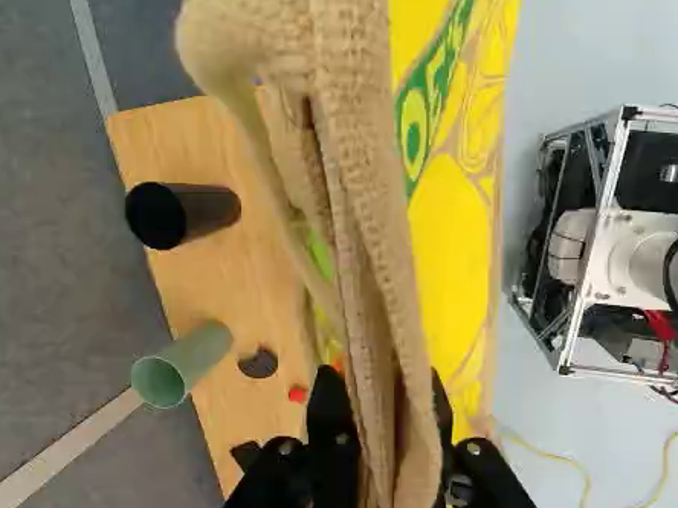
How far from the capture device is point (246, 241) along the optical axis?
67.8 cm

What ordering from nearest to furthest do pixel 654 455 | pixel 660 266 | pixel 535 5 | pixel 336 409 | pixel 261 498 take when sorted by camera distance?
pixel 261 498
pixel 336 409
pixel 660 266
pixel 535 5
pixel 654 455

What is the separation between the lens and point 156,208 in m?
0.56

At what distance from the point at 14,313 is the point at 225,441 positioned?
1.485ft

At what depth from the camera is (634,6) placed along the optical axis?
3.281ft

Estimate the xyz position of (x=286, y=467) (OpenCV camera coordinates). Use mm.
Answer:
(-17, 69, 114)

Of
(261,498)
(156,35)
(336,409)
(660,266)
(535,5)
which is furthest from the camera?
(535,5)

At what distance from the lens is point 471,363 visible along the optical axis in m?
0.31

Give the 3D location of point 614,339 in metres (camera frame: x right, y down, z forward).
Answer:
(0.674, 0.206, 0.808)

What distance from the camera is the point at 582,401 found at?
1.28 meters

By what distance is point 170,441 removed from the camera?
0.76 metres

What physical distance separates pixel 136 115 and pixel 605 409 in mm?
1704

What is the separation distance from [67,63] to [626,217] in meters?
1.03

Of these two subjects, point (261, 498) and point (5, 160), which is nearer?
point (261, 498)

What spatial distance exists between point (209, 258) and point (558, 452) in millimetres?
1536

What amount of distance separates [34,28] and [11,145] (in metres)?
0.20

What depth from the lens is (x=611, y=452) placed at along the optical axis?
1.29 metres

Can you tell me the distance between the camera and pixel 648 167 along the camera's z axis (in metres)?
0.67

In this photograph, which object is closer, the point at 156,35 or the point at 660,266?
the point at 660,266

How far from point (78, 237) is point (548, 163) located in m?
1.16

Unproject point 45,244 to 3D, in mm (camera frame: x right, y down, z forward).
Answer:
(-434, -11, 596)

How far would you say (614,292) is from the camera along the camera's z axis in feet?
2.24

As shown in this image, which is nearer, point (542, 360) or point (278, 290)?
point (278, 290)
